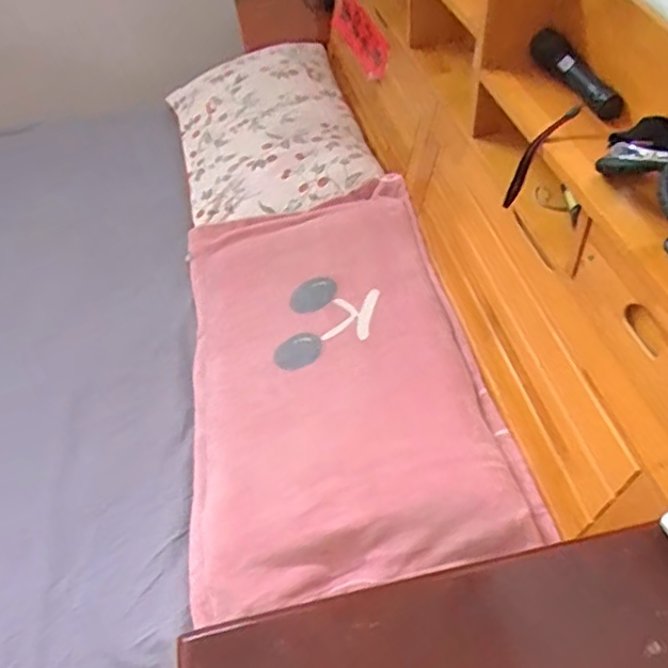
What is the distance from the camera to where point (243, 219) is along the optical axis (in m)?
1.275

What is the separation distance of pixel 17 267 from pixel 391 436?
87.7cm

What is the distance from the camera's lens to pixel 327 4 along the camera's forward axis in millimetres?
2003

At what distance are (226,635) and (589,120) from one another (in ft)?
2.191

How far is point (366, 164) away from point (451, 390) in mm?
588

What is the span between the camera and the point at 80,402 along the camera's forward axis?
118.7cm

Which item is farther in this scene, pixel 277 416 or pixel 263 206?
pixel 263 206

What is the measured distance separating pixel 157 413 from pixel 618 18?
0.889 m

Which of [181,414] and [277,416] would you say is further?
[181,414]

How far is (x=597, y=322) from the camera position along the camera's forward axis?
70.5cm

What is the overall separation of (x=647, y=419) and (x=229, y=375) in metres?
0.617

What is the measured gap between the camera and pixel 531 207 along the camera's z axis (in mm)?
860

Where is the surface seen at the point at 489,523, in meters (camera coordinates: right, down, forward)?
(0.187, 0.228, 0.761)

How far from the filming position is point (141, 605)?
83.3cm

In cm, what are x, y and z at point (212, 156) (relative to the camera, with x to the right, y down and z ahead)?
(-28.0, -41.1, 145.8)

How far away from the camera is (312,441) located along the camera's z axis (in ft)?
2.879

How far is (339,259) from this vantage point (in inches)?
44.31

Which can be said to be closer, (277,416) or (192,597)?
(192,597)

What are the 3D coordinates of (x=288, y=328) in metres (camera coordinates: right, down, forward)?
(-0.075, -0.010, 1.040)

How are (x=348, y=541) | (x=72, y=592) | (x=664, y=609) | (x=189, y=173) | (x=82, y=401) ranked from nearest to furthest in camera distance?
(x=664, y=609) → (x=348, y=541) → (x=72, y=592) → (x=82, y=401) → (x=189, y=173)

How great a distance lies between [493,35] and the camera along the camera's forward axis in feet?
2.762

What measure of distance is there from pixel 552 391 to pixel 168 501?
0.574 m

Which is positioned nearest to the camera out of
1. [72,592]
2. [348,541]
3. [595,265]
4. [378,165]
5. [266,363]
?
[595,265]
